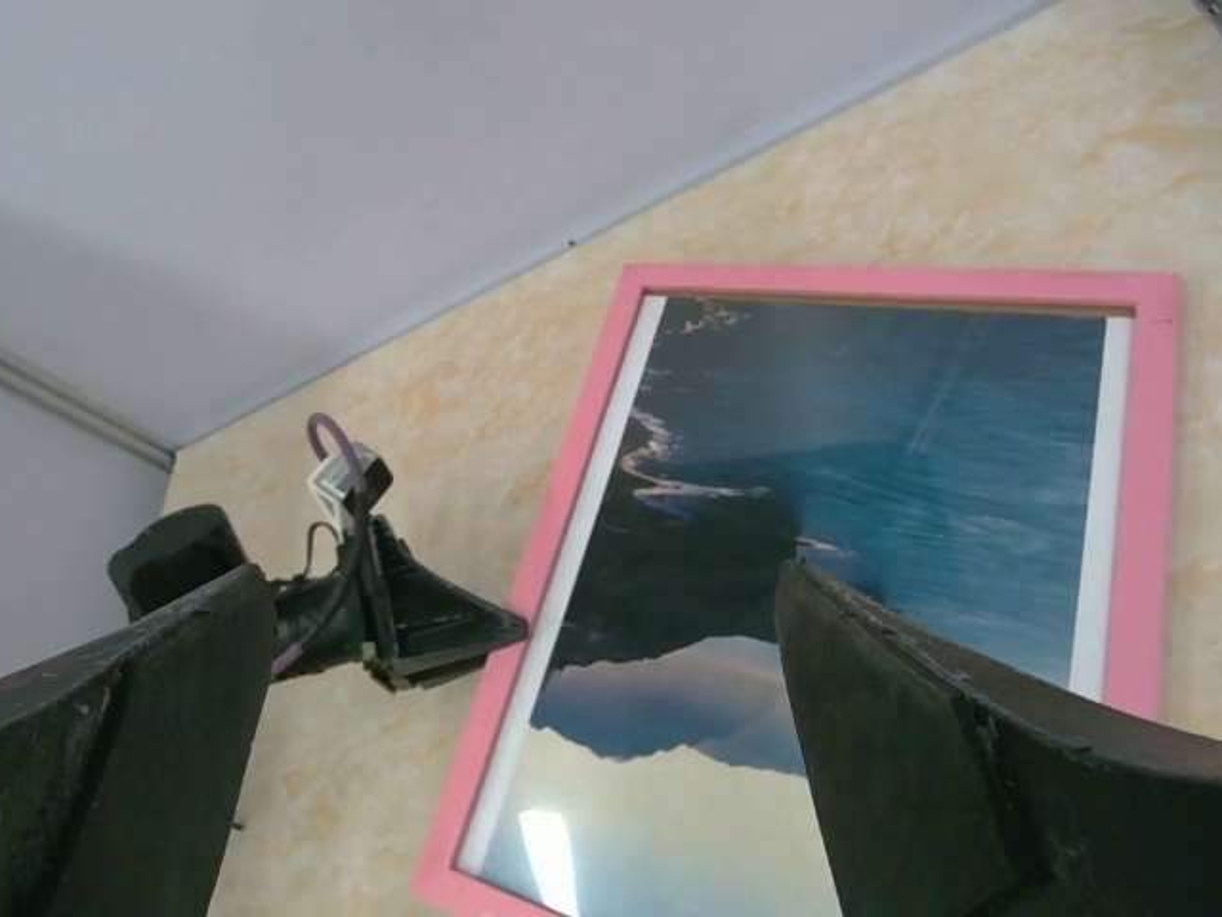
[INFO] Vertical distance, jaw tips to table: 36 cm
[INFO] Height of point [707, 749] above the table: 0 cm
